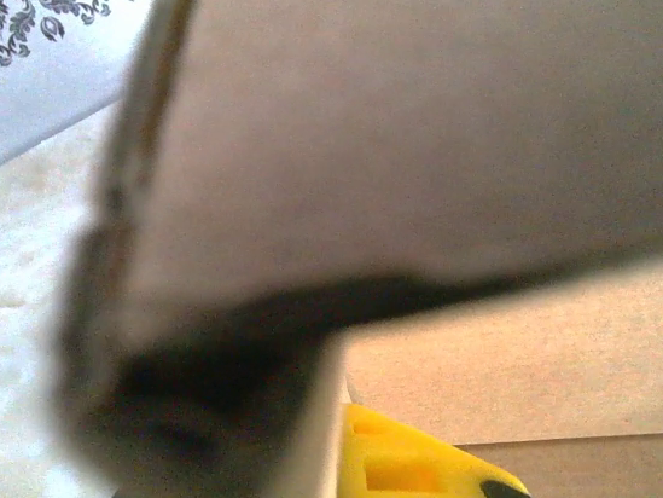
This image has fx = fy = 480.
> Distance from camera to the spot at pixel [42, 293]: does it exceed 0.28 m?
no
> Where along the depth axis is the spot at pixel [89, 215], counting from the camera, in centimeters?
25.0 cm
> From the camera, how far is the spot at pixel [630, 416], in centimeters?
10.8 cm
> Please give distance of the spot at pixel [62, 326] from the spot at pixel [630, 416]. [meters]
0.214 m
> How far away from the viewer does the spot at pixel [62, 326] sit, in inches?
8.2 in
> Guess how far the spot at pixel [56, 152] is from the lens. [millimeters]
292 mm
